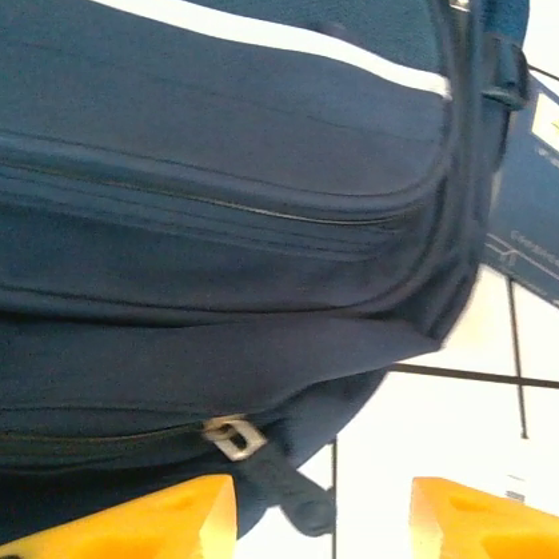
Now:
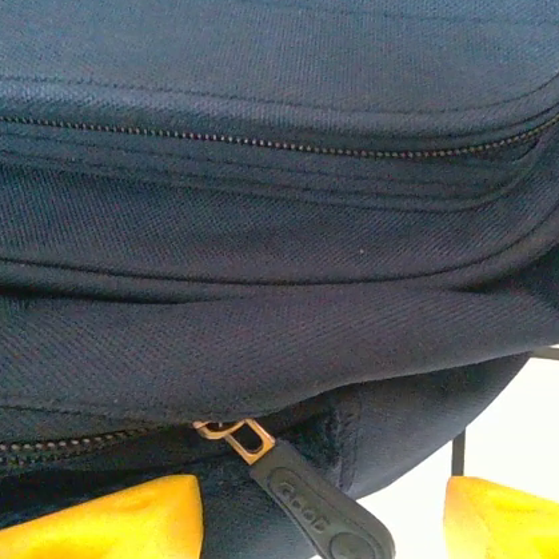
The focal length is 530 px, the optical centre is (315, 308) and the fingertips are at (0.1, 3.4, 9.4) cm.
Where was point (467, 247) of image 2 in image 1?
[367, 287]
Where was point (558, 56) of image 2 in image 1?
[423, 165]
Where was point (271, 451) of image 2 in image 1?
[262, 448]
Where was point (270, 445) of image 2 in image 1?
[259, 443]
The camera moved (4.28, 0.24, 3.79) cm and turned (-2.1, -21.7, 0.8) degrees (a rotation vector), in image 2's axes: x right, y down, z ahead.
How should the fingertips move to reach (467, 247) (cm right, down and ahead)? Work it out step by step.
Same point in image 1: (367, 287)
Lens distortion: small
Corrected for the turn = (367, 287) rotated by (2.1, 21.7, -0.8) degrees = (589, 261)
Parallax in x = 589 - 467 = 122 px
Pixels from centre = 589 - 315 = 274 px
Depth = (focal length * move right - pixels from centre * move ahead) / parallax = (530 * 4.28 - 274 * 3.79) / 122 = (2268.4 - 1038.46) / 122 = 1229.94 / 122 = 10.1 cm
Right of the camera = (x - centre x) * depth / focal length = (467 - 315) * 10.1 / 530 = 2.9 cm
Down from the camera = (y - centre y) * depth / focal length = (247 - 308) * 10.1 / 530 = -1.2 cm
Offset = (right, down, depth) - fingertips = (2.9, -1.2, 10.1) - (0.1, 3.4, 9.4) = (2.8, -4.6, 0.7) cm
Between the fingers? no
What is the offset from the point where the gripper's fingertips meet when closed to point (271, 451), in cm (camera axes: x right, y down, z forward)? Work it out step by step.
Same point in image 1: (262, 448)
Lens distortion: small
Corrected for the turn = (262, 448) rotated by (2.1, 21.7, -0.8) degrees = (468, 431)
Parallax in x = 468 - 271 = 197 px
Pixels from centre = 468 - 315 = 153 px
Depth = (focal length * move right - pixels from centre * move ahead) / parallax = (530 * 4.28 - 153 * 3.79) / 197 = (2268.4 - 579.87) / 197 = 1688.53 / 197 = 8.6 cm
Right of the camera = (x - centre x) * depth / focal length = (271 - 315) * 8.6 / 530 = -0.7 cm
Down from the camera = (y - centre y) * depth / focal length = (451 - 308) * 8.6 / 530 = 2.3 cm
Offset = (right, down, depth) - fingertips = (-0.7, 2.3, 8.6) - (0.1, 3.4, 9.4) = (-0.8, -1.1, -0.8) cm
Between the fingers? maybe
